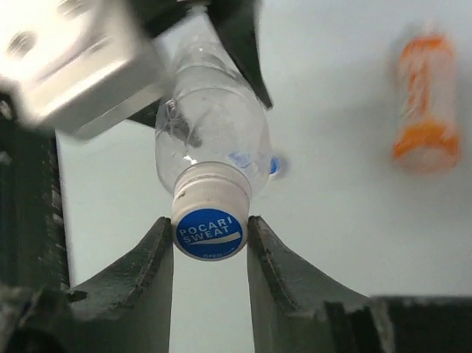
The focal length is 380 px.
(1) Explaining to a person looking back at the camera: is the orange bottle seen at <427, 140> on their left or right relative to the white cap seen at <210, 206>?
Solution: left
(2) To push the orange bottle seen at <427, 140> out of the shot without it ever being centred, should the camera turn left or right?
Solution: left
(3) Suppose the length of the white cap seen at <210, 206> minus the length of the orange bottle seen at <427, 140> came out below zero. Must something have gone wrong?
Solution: no
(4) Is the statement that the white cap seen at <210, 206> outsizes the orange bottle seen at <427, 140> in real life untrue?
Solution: yes
